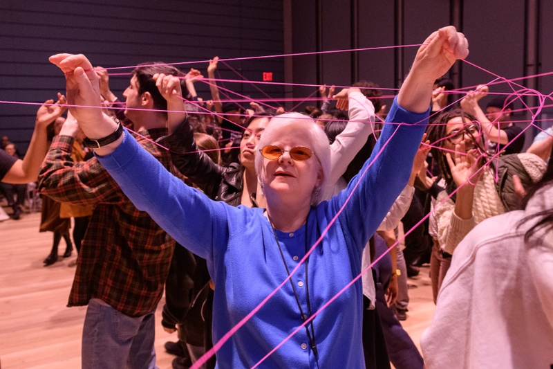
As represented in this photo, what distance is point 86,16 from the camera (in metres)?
8.58

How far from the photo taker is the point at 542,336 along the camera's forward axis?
0.64m

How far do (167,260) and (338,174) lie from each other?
781 millimetres

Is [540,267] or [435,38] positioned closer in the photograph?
[540,267]

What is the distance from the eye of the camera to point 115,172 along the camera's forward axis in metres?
1.10

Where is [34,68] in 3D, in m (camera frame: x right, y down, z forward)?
(-4.02, -1.91, 8.30)

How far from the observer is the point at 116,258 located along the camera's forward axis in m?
1.94

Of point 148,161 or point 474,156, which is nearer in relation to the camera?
point 148,161

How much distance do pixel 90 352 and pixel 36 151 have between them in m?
0.79

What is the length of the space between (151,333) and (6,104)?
7.41m

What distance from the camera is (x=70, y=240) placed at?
549cm

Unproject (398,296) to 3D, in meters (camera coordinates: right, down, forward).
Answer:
(0.86, 0.79, 3.54)

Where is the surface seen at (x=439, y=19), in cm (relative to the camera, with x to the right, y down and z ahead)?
(219, -221, 671)

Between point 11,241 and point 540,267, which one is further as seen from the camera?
point 11,241

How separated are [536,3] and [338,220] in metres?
5.42

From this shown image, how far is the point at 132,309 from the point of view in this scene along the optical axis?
76.5 inches

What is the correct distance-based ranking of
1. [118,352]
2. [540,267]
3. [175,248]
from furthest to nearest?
[175,248] → [118,352] → [540,267]

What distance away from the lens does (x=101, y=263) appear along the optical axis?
1962 mm

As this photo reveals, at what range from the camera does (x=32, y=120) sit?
27.8ft

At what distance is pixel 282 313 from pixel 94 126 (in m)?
0.59

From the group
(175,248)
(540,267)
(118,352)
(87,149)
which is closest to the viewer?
(540,267)

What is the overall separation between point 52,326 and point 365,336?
2.62m

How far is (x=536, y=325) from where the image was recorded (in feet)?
2.10
